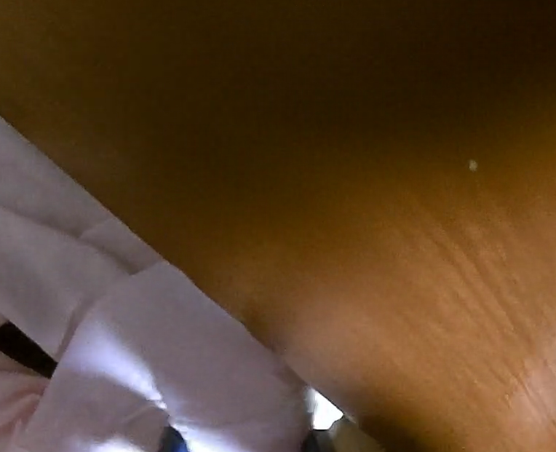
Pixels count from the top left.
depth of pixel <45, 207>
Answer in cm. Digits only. 11.0
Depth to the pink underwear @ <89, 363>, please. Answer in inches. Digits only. 4.0
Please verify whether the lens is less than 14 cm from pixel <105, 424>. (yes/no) yes
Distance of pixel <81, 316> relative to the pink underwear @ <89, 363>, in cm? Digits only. 1.3
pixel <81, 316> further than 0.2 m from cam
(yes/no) no
